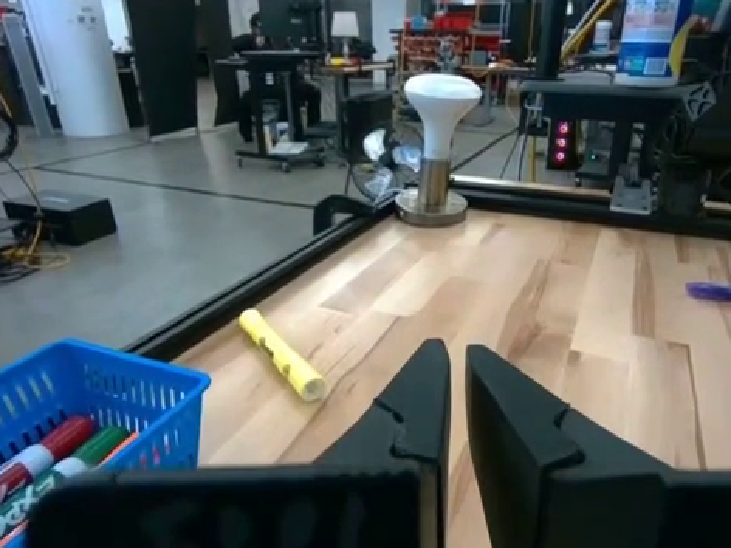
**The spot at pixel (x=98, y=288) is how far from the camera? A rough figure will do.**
2.38 meters.

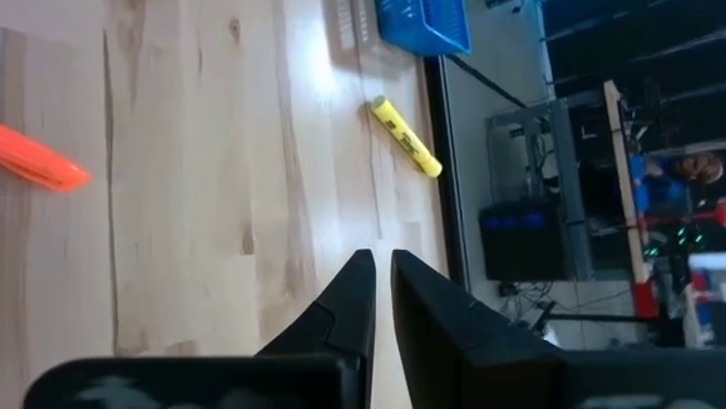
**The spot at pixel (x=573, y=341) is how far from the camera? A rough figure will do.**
3.52 meters.

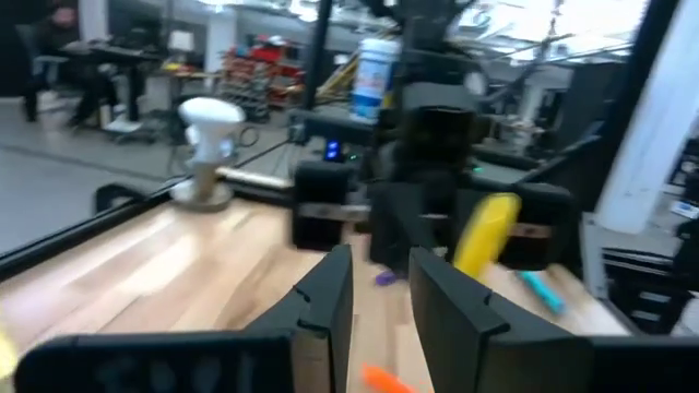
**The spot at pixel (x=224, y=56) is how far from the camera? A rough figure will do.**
4.64 meters.

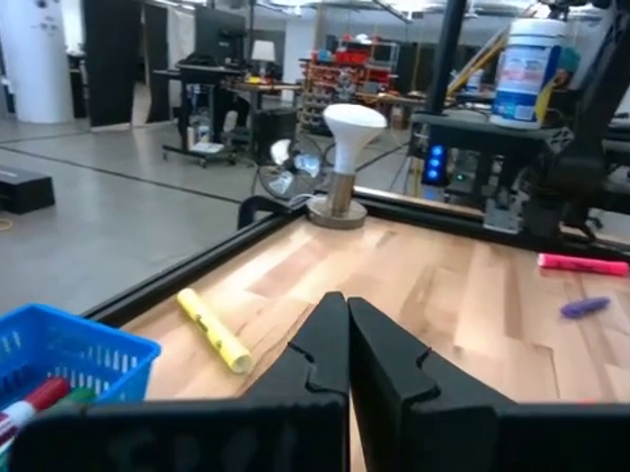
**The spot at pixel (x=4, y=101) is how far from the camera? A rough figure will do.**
4.88 meters.

